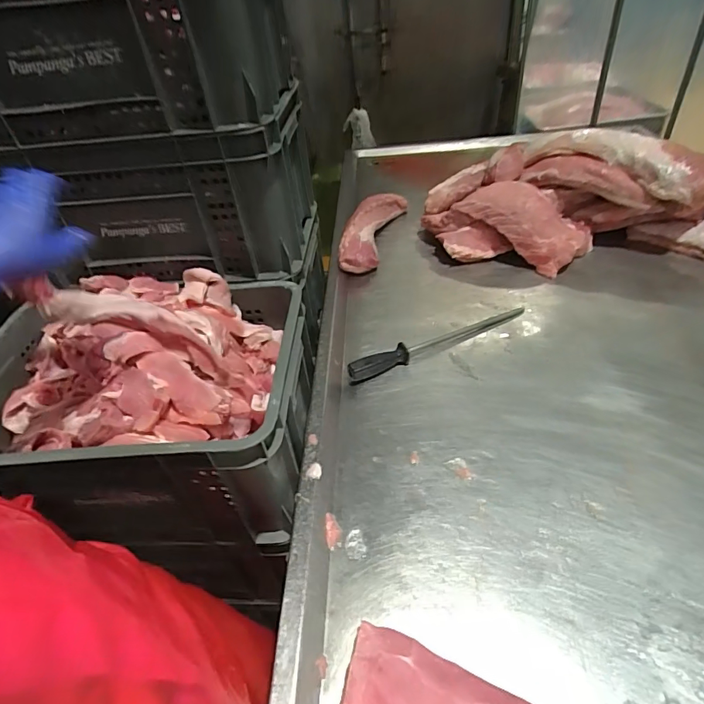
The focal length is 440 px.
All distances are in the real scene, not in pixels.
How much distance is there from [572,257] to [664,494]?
610 mm

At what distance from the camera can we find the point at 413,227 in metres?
1.337

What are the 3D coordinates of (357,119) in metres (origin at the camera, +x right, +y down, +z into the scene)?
(0.028, -1.155, 2.185)

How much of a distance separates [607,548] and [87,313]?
2.577 ft

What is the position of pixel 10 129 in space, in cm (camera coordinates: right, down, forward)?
(-48.2, -31.4, 62.1)

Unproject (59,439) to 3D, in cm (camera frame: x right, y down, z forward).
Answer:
(-38.7, 11.6, 58.2)

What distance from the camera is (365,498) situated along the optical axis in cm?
63.4

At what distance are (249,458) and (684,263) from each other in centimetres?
110.0

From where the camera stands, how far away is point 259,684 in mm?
532

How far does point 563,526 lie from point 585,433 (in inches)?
7.04

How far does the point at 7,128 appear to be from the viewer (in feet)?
2.033

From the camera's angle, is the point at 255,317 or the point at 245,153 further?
the point at 255,317

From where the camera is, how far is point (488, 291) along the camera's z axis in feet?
3.332

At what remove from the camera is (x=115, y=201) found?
2.294 ft

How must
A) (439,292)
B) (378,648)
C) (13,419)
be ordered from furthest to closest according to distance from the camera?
(439,292) → (13,419) → (378,648)

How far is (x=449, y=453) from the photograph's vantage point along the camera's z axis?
0.690m

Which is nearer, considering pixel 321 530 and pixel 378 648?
pixel 378 648

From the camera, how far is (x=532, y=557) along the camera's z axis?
560 millimetres

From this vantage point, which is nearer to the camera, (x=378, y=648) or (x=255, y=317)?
(x=378, y=648)

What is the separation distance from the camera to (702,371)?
780mm

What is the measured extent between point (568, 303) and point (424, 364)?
383 mm

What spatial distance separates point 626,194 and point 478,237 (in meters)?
0.343

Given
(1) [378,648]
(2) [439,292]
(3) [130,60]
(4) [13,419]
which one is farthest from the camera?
(2) [439,292]
